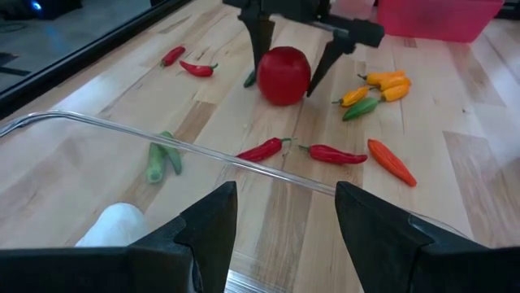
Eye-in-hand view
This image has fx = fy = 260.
Would nudging the white garlic @ (115, 225) rightward in the camera's view give it more room from the red tomato @ (283, 75)?
[A] yes [B] no
[B]
If the photo were rotated 90 degrees clockwise, would the white garlic @ (115, 225) appear above or below the red tomato @ (283, 75)?
[A] below [B] above
[B]
Using the usual image convention with the origin at the top-left corner, which has a greater row index: the red tomato @ (283, 75) or the white garlic @ (115, 225)?
[A] the white garlic [B] the red tomato
[A]
